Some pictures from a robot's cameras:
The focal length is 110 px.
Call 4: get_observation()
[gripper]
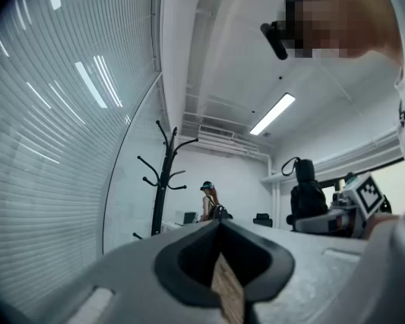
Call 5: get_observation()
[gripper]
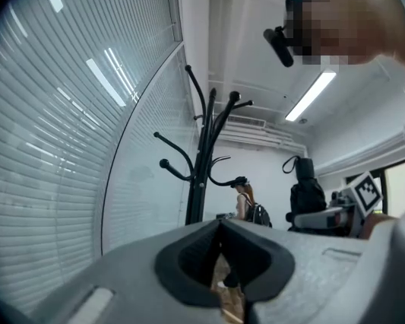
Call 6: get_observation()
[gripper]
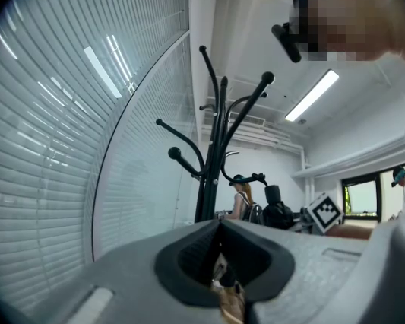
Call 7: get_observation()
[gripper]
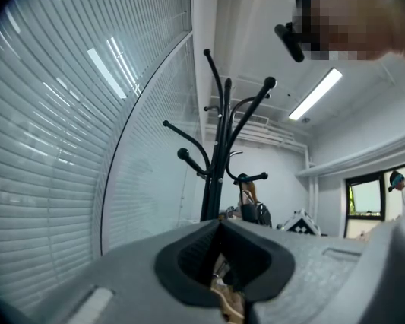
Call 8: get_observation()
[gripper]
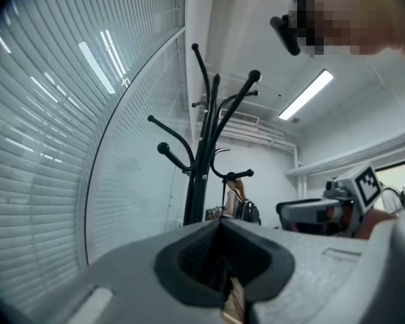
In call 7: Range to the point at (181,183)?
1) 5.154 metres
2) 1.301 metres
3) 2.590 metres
2)
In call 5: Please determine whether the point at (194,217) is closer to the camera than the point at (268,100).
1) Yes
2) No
1)
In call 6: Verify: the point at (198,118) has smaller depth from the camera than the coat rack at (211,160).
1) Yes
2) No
2)
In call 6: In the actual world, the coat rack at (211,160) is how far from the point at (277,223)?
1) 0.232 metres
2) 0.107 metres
1)
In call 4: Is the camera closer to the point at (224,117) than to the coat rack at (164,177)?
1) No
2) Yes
1)
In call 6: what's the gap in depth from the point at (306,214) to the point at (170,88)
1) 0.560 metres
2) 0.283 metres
1)
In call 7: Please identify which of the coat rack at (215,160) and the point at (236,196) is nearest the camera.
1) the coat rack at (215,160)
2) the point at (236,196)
1)
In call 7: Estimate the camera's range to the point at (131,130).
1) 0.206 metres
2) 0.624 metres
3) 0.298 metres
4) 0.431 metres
4)
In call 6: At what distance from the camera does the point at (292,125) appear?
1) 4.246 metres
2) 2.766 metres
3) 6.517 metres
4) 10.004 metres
2)
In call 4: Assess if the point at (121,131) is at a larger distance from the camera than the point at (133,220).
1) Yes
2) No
2)
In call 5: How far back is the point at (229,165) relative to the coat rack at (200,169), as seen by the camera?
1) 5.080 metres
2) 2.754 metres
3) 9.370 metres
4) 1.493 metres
2)
